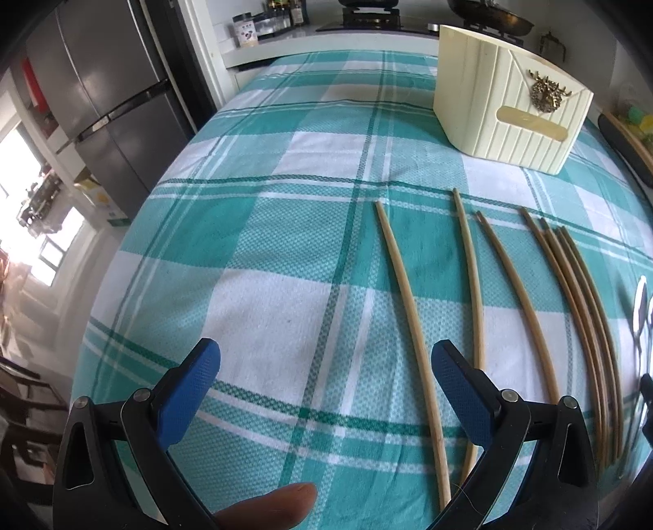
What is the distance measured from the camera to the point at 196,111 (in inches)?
22.87

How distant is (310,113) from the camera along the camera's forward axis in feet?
0.904

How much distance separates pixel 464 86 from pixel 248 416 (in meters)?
0.305

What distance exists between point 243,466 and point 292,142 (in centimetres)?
28.4

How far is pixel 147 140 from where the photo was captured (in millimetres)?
679

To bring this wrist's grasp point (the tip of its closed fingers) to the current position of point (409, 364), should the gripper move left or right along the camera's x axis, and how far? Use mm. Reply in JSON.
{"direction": "right", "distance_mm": 48}

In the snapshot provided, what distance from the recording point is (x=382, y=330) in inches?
5.49

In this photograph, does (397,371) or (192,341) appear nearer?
(397,371)

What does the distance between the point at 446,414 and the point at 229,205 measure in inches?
8.84

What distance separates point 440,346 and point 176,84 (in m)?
0.844

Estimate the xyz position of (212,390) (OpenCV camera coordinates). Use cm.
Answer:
(-6.8, 7.3, 13.0)

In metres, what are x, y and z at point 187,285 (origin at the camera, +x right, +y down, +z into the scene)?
(-0.103, 0.012, 0.170)

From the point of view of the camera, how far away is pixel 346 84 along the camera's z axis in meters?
0.322

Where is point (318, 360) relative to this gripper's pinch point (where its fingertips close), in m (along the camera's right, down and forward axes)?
(-0.003, 0.016, 0.005)

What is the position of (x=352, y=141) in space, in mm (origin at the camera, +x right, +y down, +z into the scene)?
(29, -131, 231)

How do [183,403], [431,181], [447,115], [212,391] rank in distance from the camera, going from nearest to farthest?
[183,403], [212,391], [431,181], [447,115]

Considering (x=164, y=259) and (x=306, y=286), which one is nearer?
(x=306, y=286)

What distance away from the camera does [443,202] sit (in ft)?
0.592

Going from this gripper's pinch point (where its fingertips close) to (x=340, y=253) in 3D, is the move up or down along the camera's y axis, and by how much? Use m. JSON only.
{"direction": "up", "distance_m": 0.046}

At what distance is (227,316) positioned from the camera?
0.506 feet

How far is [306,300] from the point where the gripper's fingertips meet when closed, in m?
0.030

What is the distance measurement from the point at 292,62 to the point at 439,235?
55.5 cm

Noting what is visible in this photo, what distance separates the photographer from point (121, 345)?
15.0 centimetres

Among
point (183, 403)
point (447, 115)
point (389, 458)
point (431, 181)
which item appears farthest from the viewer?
point (447, 115)

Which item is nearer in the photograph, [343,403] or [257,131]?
[343,403]

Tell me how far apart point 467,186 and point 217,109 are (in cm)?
70.0

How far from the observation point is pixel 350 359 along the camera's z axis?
0.133 metres
